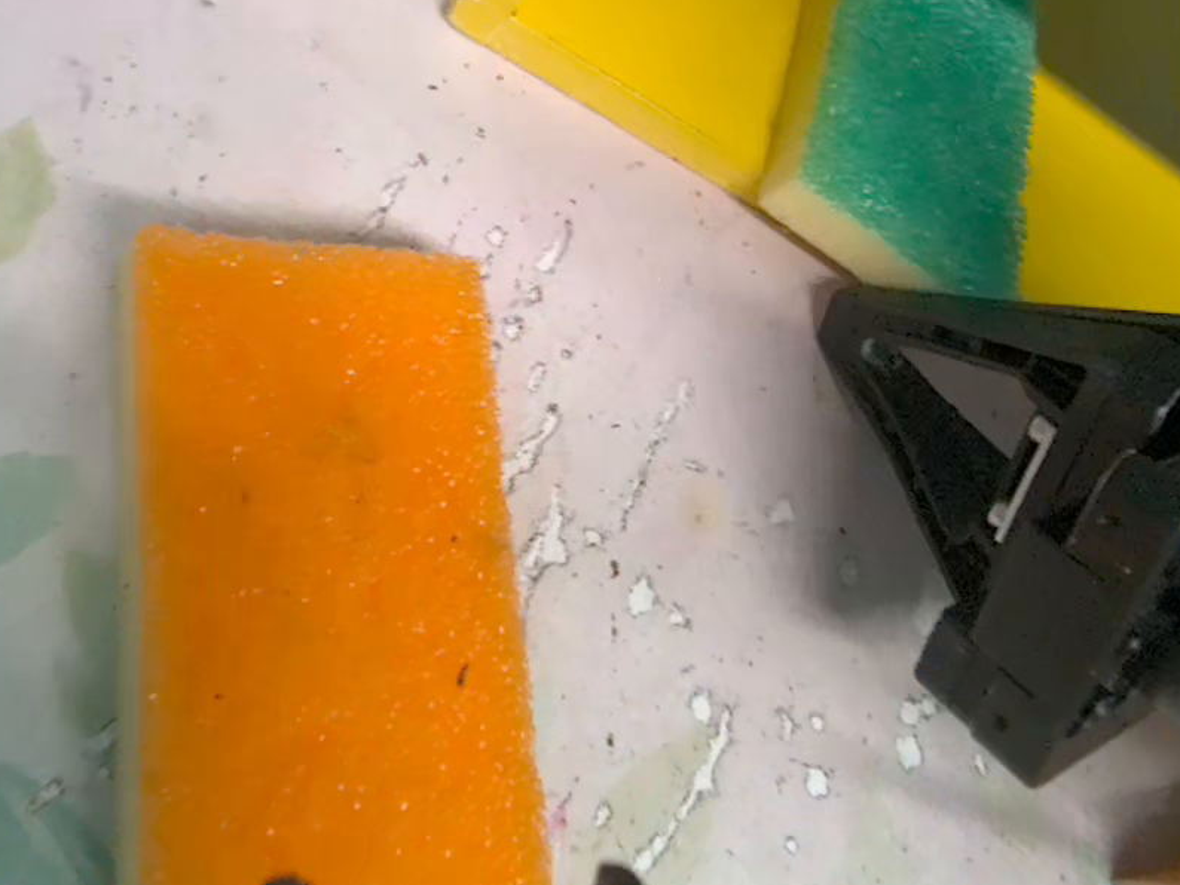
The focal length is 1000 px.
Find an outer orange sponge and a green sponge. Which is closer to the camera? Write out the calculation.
Outer orange sponge: pixel (326, 752), depth ~ 16.5 cm
Green sponge: pixel (890, 183), depth ~ 24.7 cm
Depths: 16.5 < 24.7
Closer to the camera: outer orange sponge
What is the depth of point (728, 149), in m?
0.26
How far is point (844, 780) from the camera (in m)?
0.23
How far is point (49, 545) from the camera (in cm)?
17.5
